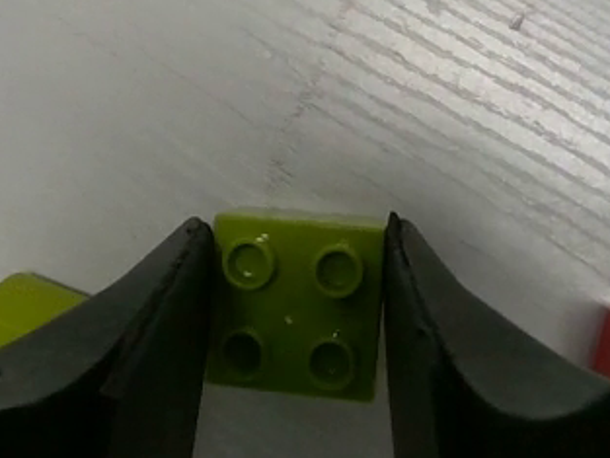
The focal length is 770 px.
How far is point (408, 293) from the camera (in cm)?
10.7
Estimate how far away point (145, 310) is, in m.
0.10
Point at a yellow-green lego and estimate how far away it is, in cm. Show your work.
Pixel: (299, 303)
Endpoints: (290, 392), (301, 215)
Apparent size = √((301 - 290)² + (392 - 215)²) = 177 px
Actual size ≈ 3.2 cm
Depth = focal length × actual size / apparent size = 770 × 3.2 / 177 = 13.9 cm
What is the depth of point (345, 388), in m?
0.14
